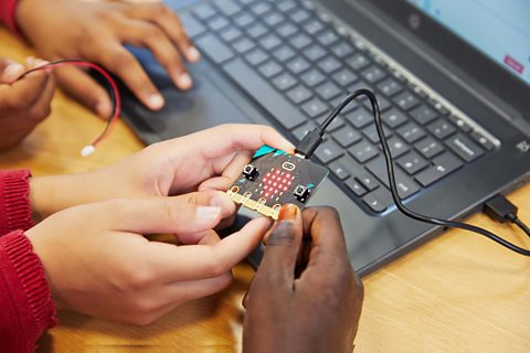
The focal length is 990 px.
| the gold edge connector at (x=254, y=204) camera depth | 69 centimetres |
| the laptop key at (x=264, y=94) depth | 84 centimetres |
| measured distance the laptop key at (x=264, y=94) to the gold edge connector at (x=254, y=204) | 17 centimetres |
